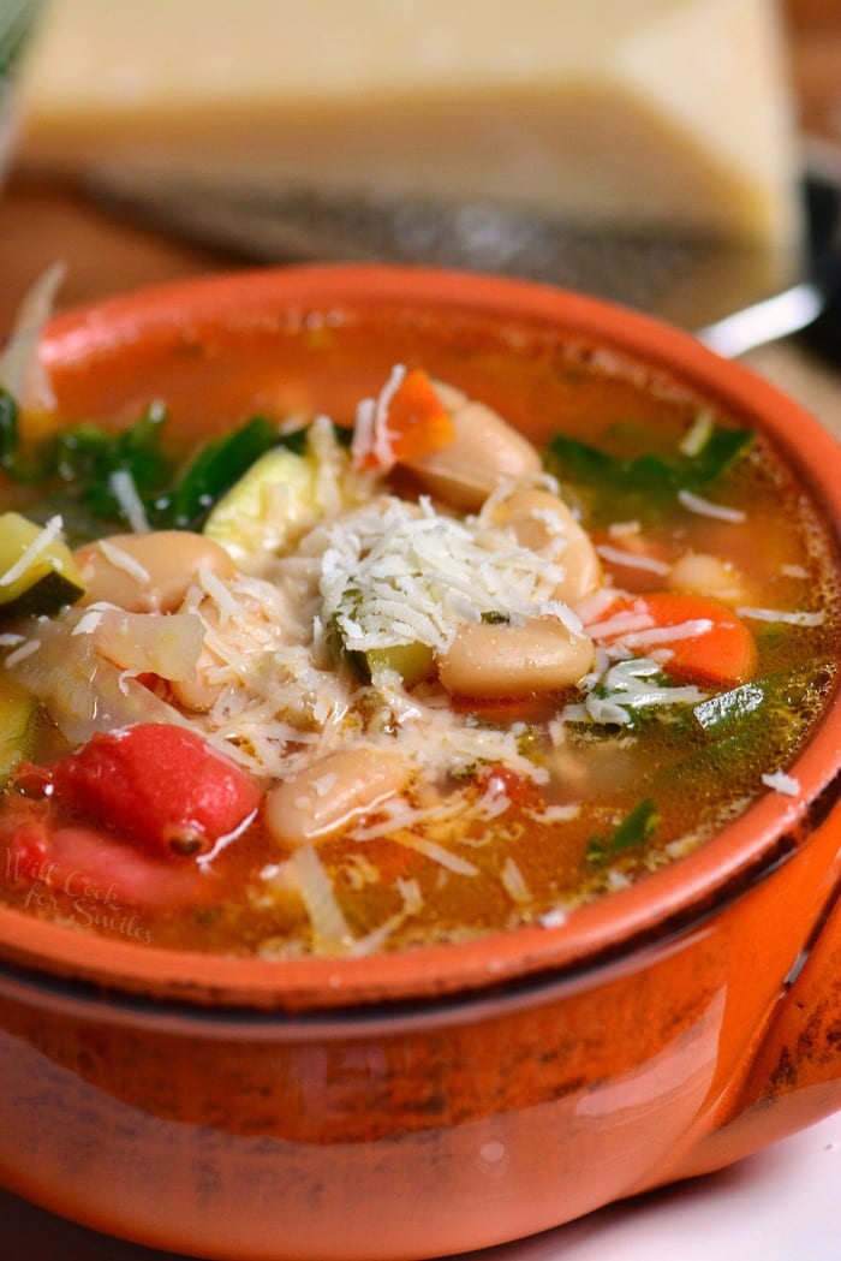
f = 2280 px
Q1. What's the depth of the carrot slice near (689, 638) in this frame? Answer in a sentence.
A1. The carrot slice near (689, 638) sits about 0.289 m away.

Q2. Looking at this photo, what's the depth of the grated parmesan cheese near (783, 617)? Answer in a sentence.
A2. The camera is 0.294 m from the grated parmesan cheese near (783, 617).

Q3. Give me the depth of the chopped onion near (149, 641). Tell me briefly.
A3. Maybe 0.280 m.

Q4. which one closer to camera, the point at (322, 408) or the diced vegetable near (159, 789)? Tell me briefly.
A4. The diced vegetable near (159, 789), it seems.

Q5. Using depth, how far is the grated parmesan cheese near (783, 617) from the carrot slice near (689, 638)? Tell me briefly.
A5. About 0.014 m.

